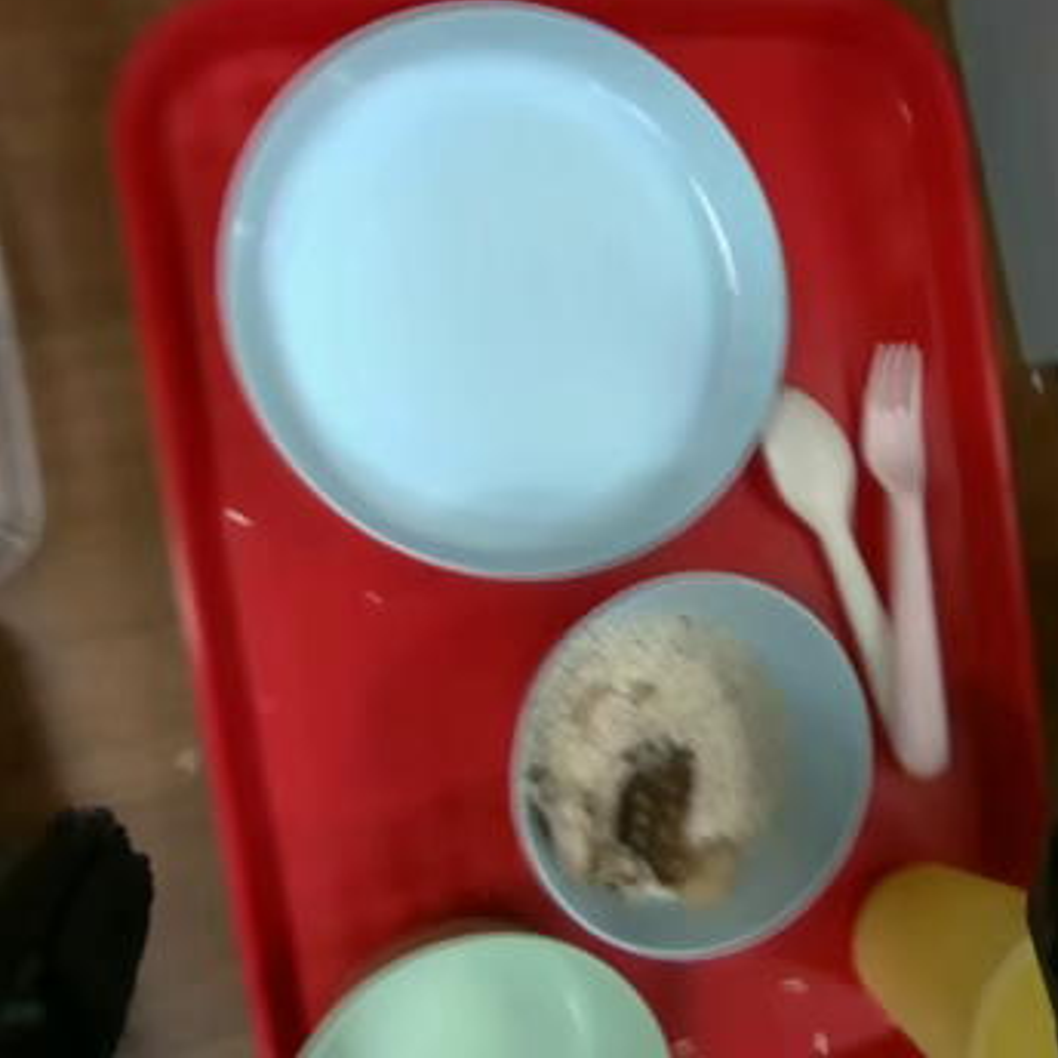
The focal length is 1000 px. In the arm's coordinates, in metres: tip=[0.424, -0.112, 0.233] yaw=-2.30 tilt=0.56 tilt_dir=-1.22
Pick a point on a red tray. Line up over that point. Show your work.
Red tray: at (364, 656)
Where the gripper would land: (377, 631)
Gap right in the picture ≈ -0.003 m
Gap up in the picture ≈ -0.008 m
Picture right, in the arm's axes = (cos(yaw), sin(yaw)) = (cos(-2.30), sin(-2.30)) = (-0.666, -0.746)
Picture up, in the arm's axes = (-sin(yaw), cos(yaw)) = (0.746, -0.666)
Move = gap right · picture right + gap up · picture up = -0.003 · (-0.666, -0.746) + (-0.008) · (0.746, -0.666) = (-0.004, 0.008) m
Goal = tip + move = (0.424, -0.112) + (-0.004, 0.008) = (0.420, -0.104) m
Distance to move = √((-0.004)² + 0.008²) = 0.009 m
Lined up to begin with (within 0.02 m)? 0.009 < 0.02, so yes
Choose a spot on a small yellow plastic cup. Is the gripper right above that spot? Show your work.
Small yellow plastic cup: at (945, 961)
Where the gripper would land: (377, 631)
Gap right in the picture ≈ 0.180 m
Gap up in the picture ≈ -0.106 m
Picture right, in the arm's axes = (cos(yaw), sin(yaw)) = (cos(-2.30), sin(-2.30)) = (-0.666, -0.746)
Picture up, in the arm's axes = (-sin(yaw), cos(yaw)) = (0.746, -0.666)
Move = gap right · picture right + gap up · picture up = 0.180 · (-0.666, -0.746) + (-0.106) · (0.746, -0.666) = (-0.199, -0.064) m
Goal = tip + move = (0.424, -0.112) + (-0.199, -0.064) = (0.225, -0.176) m
Distance to move = √((-0.199)² + (-0.064)²) = 0.209 m
Lined up (within 0.02 m)? 0.209 ≥ 0.02, so no
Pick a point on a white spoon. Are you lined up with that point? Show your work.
White spoon: at (810, 453)
Where the gripper would land: (377, 631)
Gap right in the picture ≈ 0.154 m
Gap up in the picture ≈ 0.062 m
Picture right, in the arm's axes = (cos(yaw), sin(yaw)) = (cos(-2.30), sin(-2.30)) = (-0.666, -0.746)
Picture up, in the arm's axes = (-sin(yaw), cos(yaw)) = (0.746, -0.666)
Move = gap right · picture right + gap up · picture up = 0.154 · (-0.666, -0.746) + 0.062 · (0.746, -0.666) = (-0.056, -0.156) m
Goal = tip + move = (0.424, -0.112) + (-0.056, -0.156) = (0.368, -0.268) m
Distance to move = √((-0.056)² + (-0.156)²) = 0.166 m
Lined up (within 0.02 m)? 0.166 ≥ 0.02, so no
